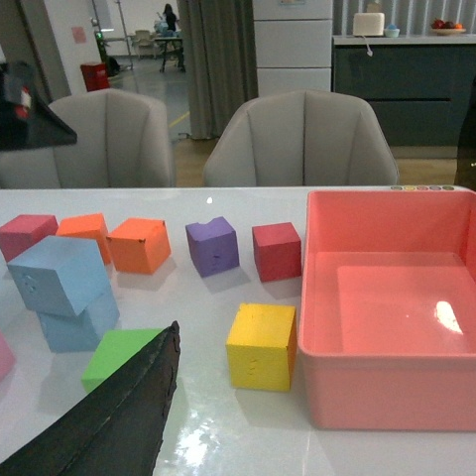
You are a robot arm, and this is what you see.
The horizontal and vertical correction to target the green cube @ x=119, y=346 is 174 millimetres left and 199 millimetres down.
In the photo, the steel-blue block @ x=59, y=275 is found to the left of the gripper.
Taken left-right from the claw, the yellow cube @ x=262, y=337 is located 41 millimetres left.
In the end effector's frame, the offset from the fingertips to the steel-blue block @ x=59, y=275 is 240 millimetres left, 150 millimetres down and 240 millimetres forward.
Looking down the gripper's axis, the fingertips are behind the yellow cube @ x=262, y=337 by 206 millimetres.
